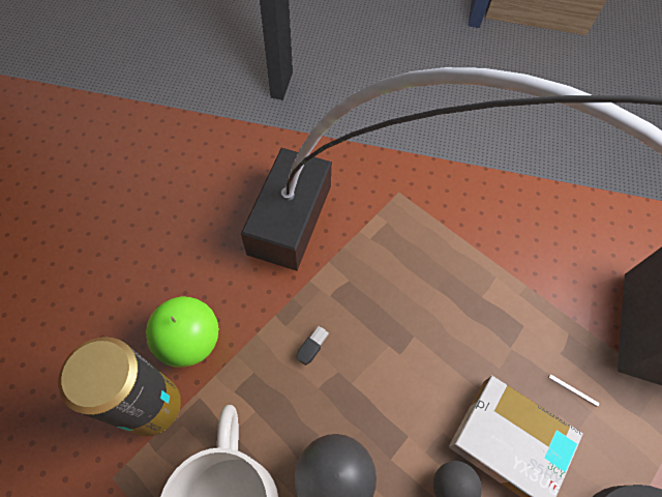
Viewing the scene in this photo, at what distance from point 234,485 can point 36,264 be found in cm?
30.6

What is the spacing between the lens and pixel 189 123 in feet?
2.01

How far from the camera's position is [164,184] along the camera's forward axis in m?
0.57

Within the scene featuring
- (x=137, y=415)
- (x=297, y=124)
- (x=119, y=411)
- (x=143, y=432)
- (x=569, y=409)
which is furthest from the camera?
(x=297, y=124)

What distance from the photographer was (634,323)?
0.48m

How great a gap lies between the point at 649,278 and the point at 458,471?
26.3cm

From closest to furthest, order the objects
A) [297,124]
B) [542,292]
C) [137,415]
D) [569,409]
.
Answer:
[137,415] < [569,409] < [542,292] < [297,124]

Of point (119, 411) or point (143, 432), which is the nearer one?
point (119, 411)

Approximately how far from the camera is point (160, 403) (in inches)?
15.98

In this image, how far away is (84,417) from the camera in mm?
458

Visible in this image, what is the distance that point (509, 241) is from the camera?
0.55m

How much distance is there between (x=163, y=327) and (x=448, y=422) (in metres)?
0.27

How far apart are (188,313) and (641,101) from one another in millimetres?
367

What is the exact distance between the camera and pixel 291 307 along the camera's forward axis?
51.0 centimetres

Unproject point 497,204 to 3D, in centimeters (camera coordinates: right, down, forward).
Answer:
(18.9, -5.0, 57.2)

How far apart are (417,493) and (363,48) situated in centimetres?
176.7

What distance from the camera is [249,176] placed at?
0.58 m

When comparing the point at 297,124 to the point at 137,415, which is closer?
the point at 137,415

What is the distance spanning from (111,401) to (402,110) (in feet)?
5.28

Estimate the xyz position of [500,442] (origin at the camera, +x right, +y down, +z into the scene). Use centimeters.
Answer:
(14.5, 16.6, 43.2)

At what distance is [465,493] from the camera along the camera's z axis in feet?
1.32

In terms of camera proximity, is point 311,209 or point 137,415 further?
point 311,209

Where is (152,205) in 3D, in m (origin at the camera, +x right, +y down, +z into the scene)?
(-0.199, -0.048, 0.560)
